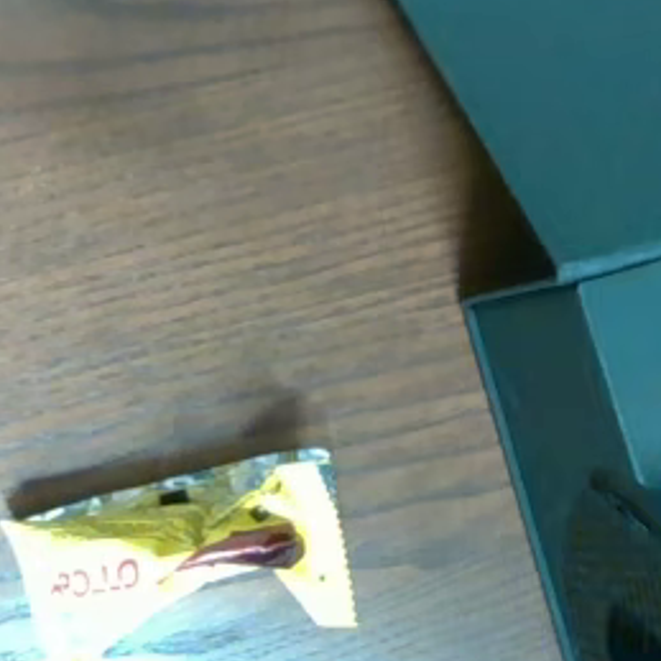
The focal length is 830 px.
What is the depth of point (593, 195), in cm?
23.9
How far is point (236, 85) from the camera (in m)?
0.32
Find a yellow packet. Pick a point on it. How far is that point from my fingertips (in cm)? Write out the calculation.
Where the fingertips would meet: pixel (210, 508), depth ≈ 9.5 cm
Yellow packet: pixel (131, 547), depth ≈ 25.2 cm
Forward = object depth − fingertip depth = 25.2 − 9.5 = 15.7 cm
Right of the fingertips ≈ -2.6 cm
Down from the fingertips ≈ 6.8 cm
Total distance = √(forward² + right² + down²) = √(15.7² + (-2.6)² + 6.8²) = 17.3 cm
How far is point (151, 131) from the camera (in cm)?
31.2
